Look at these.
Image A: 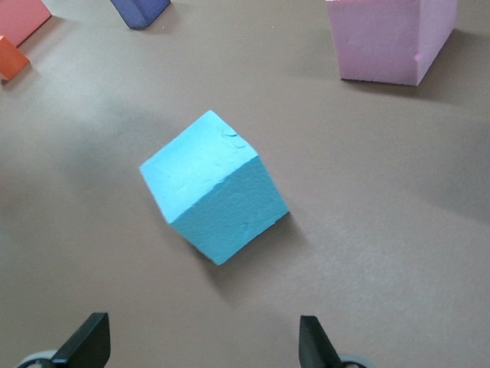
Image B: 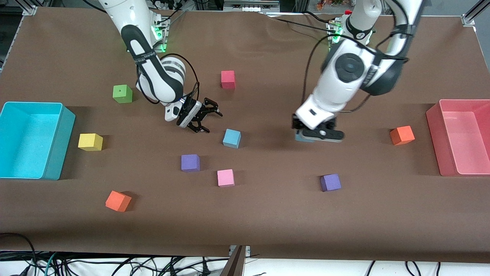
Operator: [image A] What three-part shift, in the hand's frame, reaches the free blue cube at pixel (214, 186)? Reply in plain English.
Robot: To get to the free blue cube at pixel (214, 186): 3 mm right, 67 mm up and 17 mm forward.
